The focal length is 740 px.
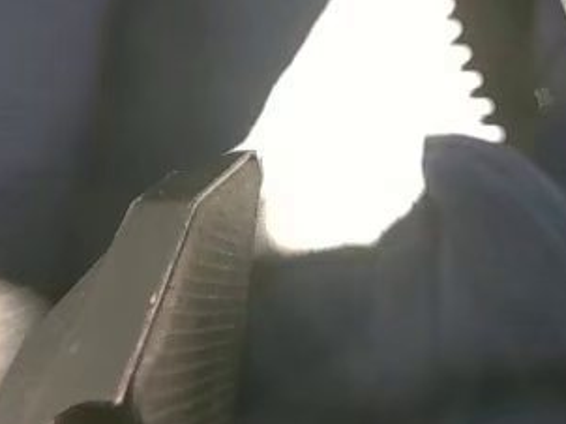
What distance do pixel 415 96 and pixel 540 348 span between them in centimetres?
4.1

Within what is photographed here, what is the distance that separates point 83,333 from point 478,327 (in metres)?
0.042

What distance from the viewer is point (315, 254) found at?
9.8 centimetres

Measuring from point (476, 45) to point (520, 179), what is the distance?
1.07 inches

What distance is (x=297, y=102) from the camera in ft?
0.366

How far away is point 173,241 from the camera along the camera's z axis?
0.073 meters

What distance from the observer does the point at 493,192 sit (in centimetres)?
8.9

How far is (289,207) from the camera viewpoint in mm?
103

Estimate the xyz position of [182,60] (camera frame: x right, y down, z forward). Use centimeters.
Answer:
(-1.5, -2.3, 11.3)

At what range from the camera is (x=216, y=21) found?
0.117 meters

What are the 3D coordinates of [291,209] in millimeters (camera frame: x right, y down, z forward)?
(1, -1, 103)

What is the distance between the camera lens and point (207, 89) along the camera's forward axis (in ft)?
0.371

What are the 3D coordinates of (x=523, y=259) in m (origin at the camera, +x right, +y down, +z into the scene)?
(0.028, 0.006, 0.083)

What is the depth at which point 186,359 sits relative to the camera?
72 mm

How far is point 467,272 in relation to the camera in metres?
0.087

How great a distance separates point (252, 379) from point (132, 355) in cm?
3.2
